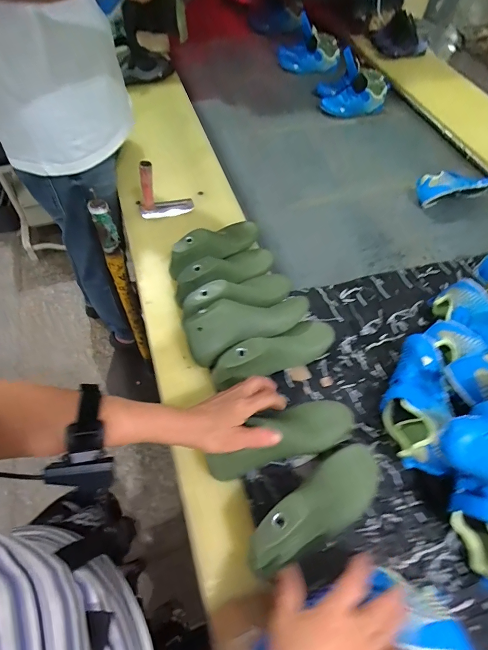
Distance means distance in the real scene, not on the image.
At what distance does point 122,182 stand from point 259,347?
57.2cm

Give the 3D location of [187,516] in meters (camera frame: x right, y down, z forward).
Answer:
(-0.075, 0.257, 0.492)

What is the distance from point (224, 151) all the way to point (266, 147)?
0.111 m

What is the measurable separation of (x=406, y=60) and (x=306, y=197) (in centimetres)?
90.2

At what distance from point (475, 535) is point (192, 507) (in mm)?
364

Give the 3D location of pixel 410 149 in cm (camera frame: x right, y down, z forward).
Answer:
(48.2, -51.0, 106.9)

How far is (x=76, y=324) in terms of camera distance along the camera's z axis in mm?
1383

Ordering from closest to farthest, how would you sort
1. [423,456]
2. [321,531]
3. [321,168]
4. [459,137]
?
[321,531], [423,456], [321,168], [459,137]

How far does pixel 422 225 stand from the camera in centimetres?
91.9

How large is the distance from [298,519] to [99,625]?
214 millimetres

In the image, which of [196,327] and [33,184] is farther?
[33,184]

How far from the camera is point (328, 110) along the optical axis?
1158 millimetres

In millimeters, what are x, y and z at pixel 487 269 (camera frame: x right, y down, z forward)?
(483, -109, 730)

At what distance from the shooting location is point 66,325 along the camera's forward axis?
4.572ft

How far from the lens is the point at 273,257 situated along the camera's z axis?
733 millimetres

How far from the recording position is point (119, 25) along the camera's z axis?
941 millimetres

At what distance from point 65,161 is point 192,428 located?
0.641 meters

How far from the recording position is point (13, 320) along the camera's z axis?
4.866 feet

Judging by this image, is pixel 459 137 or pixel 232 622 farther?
pixel 459 137

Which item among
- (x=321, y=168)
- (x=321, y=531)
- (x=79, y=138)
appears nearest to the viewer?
(x=321, y=531)

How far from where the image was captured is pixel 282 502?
42.4 centimetres

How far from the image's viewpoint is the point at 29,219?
4.985ft

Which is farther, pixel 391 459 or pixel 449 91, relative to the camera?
pixel 449 91
